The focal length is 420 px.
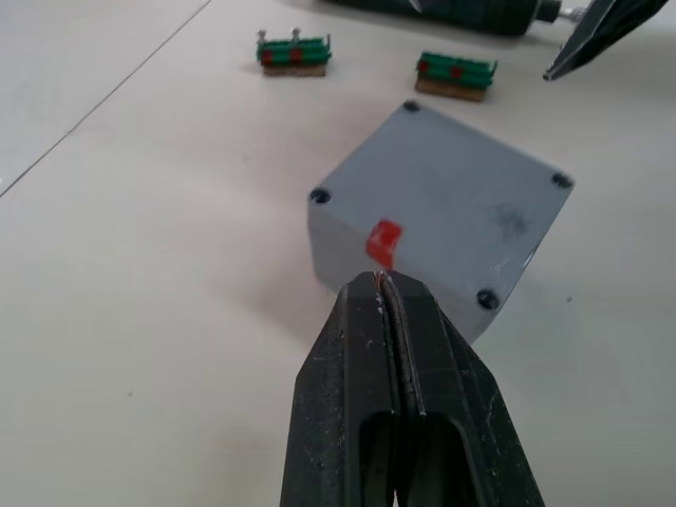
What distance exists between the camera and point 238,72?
11.31 inches

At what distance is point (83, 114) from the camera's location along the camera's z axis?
265 millimetres

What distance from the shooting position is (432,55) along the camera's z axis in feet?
0.84

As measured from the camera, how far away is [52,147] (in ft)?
0.82

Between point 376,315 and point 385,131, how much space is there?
0.11m

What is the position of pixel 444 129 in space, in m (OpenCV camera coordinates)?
(0.043, -0.050, 0.170)

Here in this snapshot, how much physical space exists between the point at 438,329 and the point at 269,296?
0.13m

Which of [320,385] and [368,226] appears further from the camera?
[368,226]

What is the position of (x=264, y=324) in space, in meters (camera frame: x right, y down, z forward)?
(-0.033, 0.032, 0.185)

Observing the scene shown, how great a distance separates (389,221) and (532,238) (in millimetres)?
50

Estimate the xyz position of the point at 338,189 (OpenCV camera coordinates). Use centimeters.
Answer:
(0.0, -2.3, 15.2)

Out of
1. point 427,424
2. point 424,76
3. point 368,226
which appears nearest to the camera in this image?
point 427,424

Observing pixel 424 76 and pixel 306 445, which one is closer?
pixel 306 445

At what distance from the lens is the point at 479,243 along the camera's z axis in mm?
142

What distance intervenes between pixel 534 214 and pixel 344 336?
108 mm

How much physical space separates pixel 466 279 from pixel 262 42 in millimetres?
215

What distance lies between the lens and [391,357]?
0.07 metres

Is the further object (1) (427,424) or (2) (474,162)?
(2) (474,162)

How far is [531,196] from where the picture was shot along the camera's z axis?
153 millimetres

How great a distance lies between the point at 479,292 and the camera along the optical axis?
131mm

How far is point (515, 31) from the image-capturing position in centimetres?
28.9

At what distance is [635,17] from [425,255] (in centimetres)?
11.1

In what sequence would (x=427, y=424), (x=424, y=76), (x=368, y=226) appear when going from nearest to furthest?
(x=427, y=424) → (x=368, y=226) → (x=424, y=76)
